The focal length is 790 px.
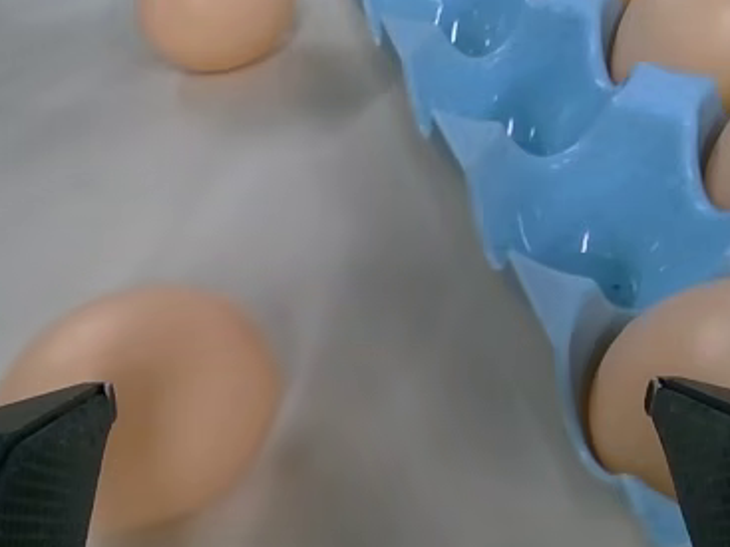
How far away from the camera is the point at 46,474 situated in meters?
0.079

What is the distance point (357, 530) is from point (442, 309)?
0.199 feet

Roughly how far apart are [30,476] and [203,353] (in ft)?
0.196

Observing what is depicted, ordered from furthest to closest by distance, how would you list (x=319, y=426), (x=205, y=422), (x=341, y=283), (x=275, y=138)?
(x=275, y=138) → (x=341, y=283) → (x=319, y=426) → (x=205, y=422)

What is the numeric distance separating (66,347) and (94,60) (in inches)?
6.66

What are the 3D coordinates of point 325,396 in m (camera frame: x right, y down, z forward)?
(-0.008, 0.026, 0.162)

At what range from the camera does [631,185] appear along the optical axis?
7.13 inches

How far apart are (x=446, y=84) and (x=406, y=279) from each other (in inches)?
2.08

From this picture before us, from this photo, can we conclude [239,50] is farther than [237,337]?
Yes

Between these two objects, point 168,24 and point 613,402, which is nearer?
point 613,402

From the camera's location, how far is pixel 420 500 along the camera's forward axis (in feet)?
0.469

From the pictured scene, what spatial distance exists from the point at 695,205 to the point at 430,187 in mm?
70

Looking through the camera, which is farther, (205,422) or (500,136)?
(500,136)

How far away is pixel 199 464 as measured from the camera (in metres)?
0.131

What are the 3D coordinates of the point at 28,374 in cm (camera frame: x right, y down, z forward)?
(-5.8, 1.7, 13.2)

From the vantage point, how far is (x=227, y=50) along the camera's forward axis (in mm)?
251

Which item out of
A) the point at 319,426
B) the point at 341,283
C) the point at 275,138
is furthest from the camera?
the point at 275,138

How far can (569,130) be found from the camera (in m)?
0.200

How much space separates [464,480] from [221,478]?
0.045 metres

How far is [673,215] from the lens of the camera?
17.3 cm

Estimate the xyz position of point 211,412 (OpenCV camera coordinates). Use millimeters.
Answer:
(-26, 24, 131)

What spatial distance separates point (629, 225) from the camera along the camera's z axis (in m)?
0.181

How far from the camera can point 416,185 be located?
0.217 metres
